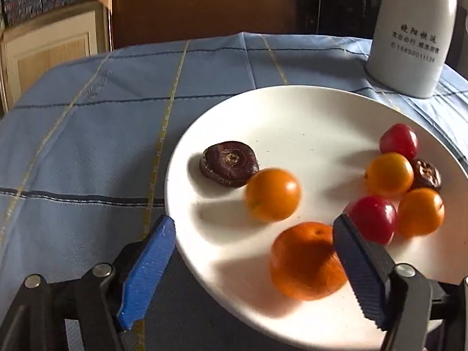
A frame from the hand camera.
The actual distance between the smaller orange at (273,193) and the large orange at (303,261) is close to 4.9 cm.
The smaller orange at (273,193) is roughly 3.6 cm across.
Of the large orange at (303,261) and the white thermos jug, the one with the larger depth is the white thermos jug.
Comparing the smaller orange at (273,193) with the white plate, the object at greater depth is the white plate.
